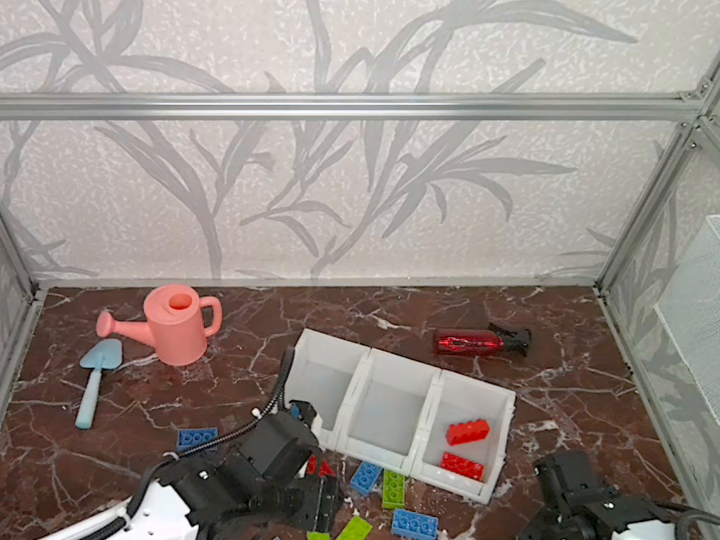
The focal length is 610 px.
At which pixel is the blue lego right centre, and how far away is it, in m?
(406, 523), 0.897 m
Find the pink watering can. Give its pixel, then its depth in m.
(179, 323), 1.026 m
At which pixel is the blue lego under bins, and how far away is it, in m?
(367, 476), 0.946 m
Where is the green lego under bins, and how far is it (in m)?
(393, 483), 0.935 m
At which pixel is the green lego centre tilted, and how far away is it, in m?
(350, 537), 0.893 m
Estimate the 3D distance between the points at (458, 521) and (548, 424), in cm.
24.6
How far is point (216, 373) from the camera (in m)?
1.09
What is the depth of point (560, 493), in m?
0.70
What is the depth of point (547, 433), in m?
1.02
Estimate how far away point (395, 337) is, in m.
1.15
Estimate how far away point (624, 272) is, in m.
1.22
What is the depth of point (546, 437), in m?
1.01
